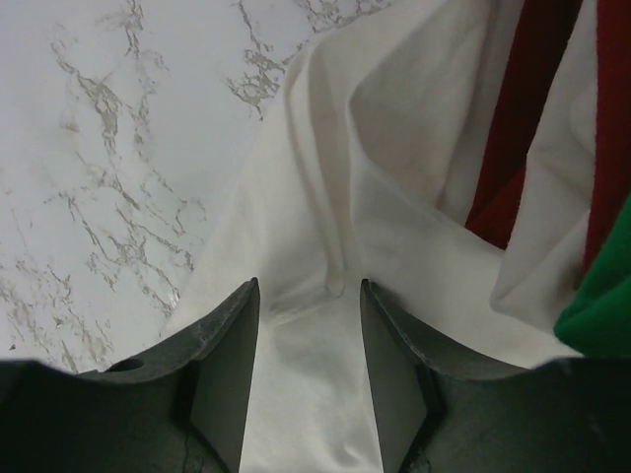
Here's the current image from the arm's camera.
Kindly provide the distance between the dark-red shirt at (523, 107) and pixel (559, 298). Round it. Answer: 7 cm
Kindly provide the distance between pixel (267, 415) and pixel (331, 26). Round it. Answer: 16 cm
Kindly provide the distance between pixel (513, 40) and pixel (288, 275). Round it. Answer: 12 cm
Kindly provide the distance between pixel (468, 312) and pixel (253, 212). Round it. Answer: 9 cm
closer one? pixel (253, 212) / the dark-red shirt at (523, 107) Answer: The dark-red shirt at (523, 107)
What distance separates pixel (331, 26) from the camera? Round it. Answer: 14 cm
From the camera's point of view, how much farther is pixel (267, 415) than pixel (559, 298)? Round it. Answer: 9 cm
Figure out whether pixel (513, 40) or pixel (468, 312) is nearer the camera. Answer: Pixel (513, 40)
